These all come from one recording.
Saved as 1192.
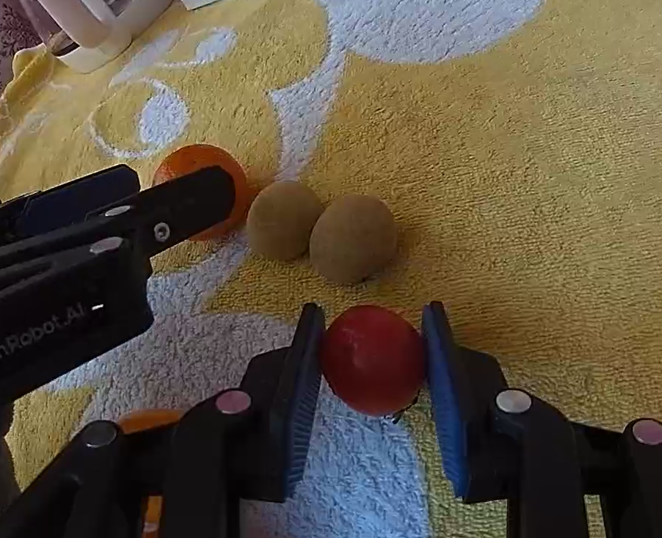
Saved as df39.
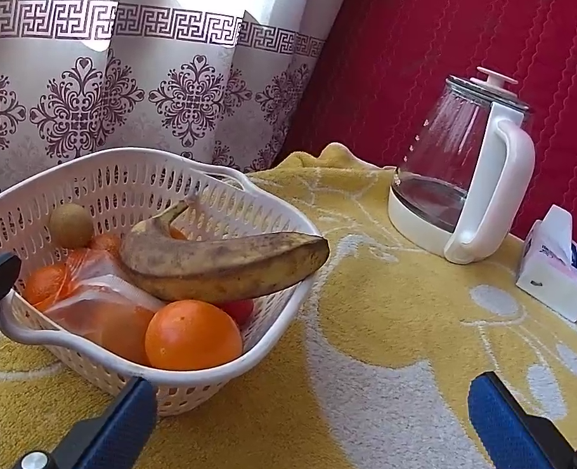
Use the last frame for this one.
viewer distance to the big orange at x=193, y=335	13.9 cm
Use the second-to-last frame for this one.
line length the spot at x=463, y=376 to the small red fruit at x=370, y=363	2.6 cm
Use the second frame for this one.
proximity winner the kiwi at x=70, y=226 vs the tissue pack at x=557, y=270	The kiwi
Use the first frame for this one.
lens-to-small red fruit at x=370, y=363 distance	10.8 cm
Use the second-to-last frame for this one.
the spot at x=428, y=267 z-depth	14.0 cm
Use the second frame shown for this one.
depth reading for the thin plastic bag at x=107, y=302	15.4 cm
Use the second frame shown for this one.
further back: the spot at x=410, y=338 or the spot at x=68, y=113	The spot at x=68, y=113
